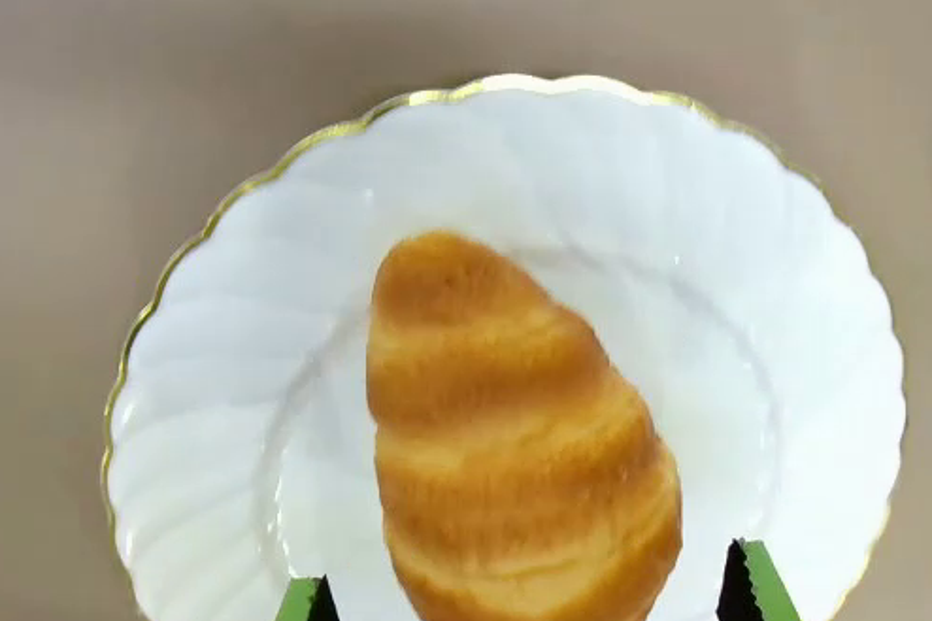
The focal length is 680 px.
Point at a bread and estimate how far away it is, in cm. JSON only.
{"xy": [529, 472], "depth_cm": 13.1}
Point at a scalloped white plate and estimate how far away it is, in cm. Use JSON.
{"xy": [721, 282], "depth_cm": 15.7}
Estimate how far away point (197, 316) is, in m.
0.143
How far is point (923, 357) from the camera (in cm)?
18.5
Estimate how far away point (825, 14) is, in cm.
14.0
